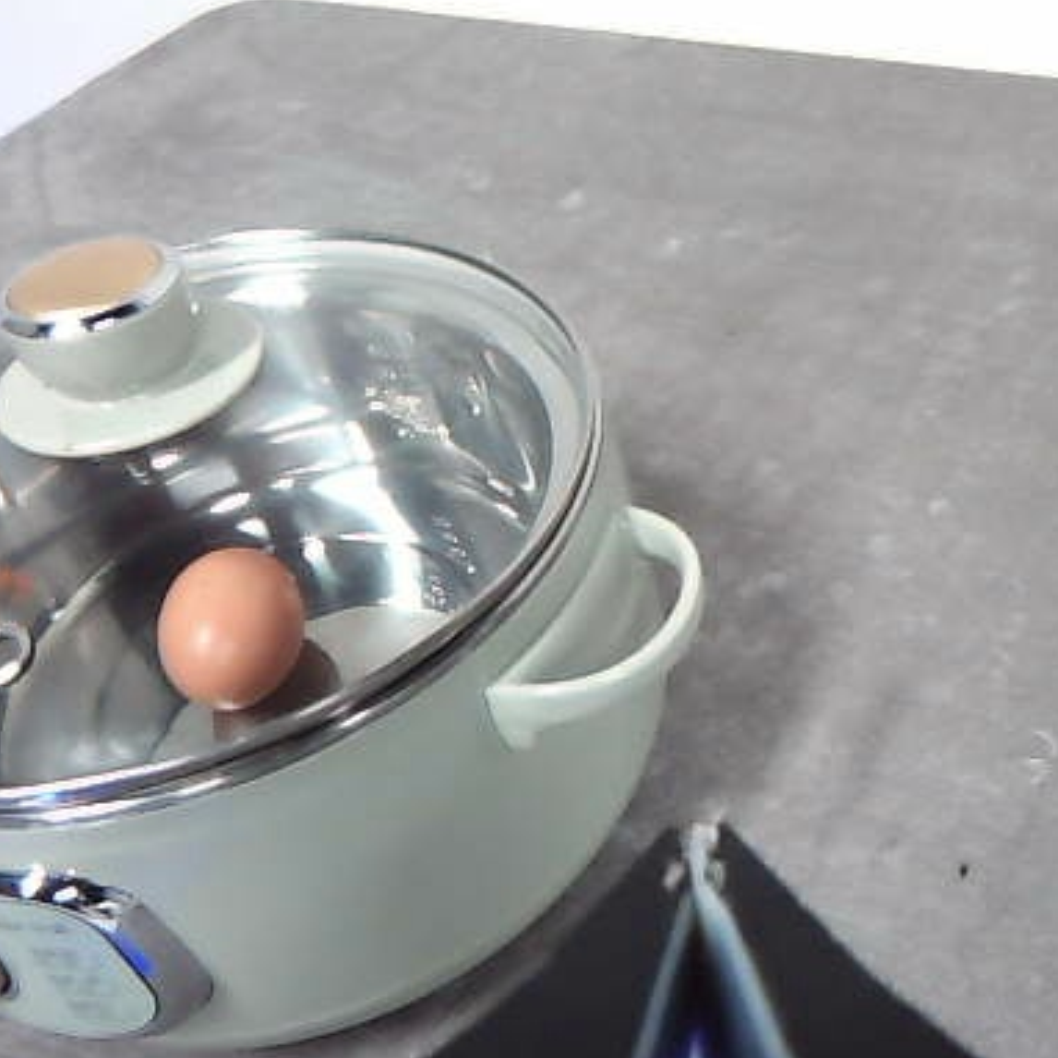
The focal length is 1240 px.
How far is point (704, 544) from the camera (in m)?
0.50
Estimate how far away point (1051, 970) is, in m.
0.36
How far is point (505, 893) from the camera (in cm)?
35.0
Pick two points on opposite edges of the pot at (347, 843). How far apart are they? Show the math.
Physical span ≈ 26.0 cm
Edges: (246, 231), (246, 1045)
Span in the image = 1045 − 231 = 814 px
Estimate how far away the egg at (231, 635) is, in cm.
38.8
